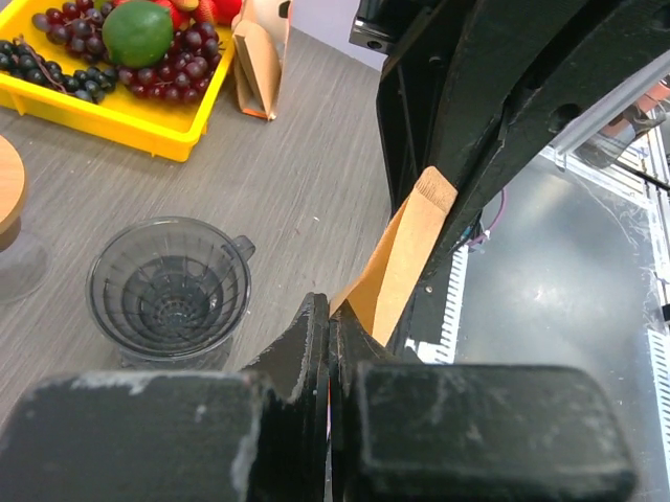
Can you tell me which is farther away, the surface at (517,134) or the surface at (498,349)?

surface at (498,349)

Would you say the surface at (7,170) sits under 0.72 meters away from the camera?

yep

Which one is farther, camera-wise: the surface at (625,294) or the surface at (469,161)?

surface at (625,294)

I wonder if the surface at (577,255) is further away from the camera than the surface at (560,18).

yep

